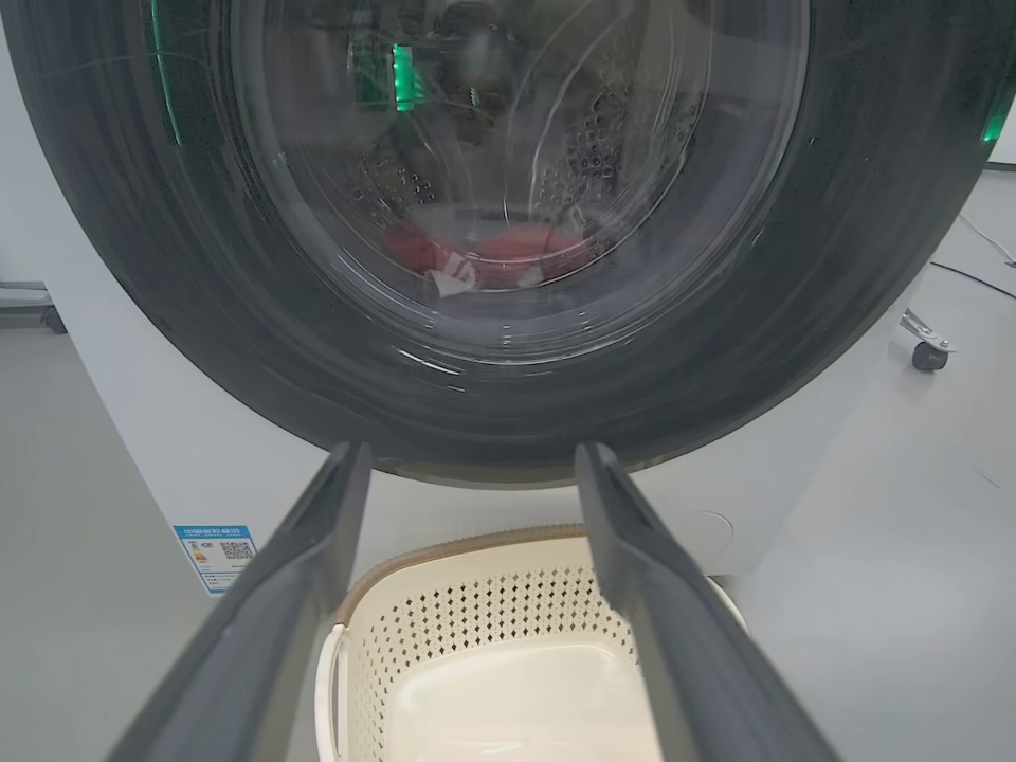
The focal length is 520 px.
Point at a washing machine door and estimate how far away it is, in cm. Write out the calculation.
Location: (122, 266)
Opposite edges: (92, 244), (939, 244)
Span in the image = 939 − 92 = 847 px
True span ≈ 44.6 cm
Depth = focal length × true span / span in the image = 520 × 44.6 / 847 = 27.4 cm
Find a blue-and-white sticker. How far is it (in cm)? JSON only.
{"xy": [216, 555], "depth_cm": 45.0}
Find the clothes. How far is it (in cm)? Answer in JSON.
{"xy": [504, 254], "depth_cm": 40.1}
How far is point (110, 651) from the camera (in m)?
0.469
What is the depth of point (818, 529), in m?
0.613
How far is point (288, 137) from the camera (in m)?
0.292
